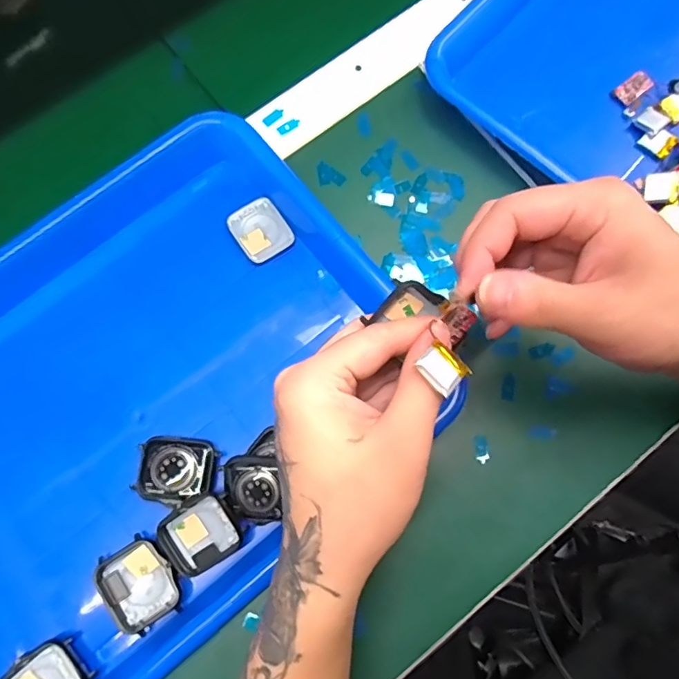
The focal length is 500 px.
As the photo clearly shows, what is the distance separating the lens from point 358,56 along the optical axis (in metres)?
0.373

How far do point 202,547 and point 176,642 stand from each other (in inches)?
2.16

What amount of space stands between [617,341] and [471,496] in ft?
0.466

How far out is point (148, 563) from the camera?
29.0 cm

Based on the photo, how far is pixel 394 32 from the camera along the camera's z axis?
37.9 centimetres

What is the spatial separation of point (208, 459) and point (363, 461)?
0.439ft

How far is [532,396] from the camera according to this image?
1.005ft

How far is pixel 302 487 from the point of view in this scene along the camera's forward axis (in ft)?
0.657

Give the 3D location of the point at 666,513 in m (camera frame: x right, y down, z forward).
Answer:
(0.307, 0.164, 0.438)

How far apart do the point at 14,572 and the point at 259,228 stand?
0.301 m

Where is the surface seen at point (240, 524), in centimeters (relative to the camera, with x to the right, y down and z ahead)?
(-5.5, 10.6, 28.3)

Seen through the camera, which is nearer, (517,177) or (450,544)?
(450,544)

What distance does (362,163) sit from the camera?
0.354 meters

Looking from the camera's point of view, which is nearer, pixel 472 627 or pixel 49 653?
pixel 49 653

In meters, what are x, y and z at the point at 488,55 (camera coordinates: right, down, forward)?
(0.107, -0.200, 0.363)

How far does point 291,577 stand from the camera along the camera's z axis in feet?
0.661

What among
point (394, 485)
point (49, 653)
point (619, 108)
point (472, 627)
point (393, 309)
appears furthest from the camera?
point (472, 627)

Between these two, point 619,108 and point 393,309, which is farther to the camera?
point 619,108

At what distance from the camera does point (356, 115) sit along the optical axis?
14.32 inches

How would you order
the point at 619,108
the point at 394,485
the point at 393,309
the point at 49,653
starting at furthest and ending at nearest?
1. the point at 619,108
2. the point at 49,653
3. the point at 393,309
4. the point at 394,485

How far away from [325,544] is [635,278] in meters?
0.165

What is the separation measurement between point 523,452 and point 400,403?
14.0 centimetres

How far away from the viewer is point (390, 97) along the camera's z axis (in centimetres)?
36.6
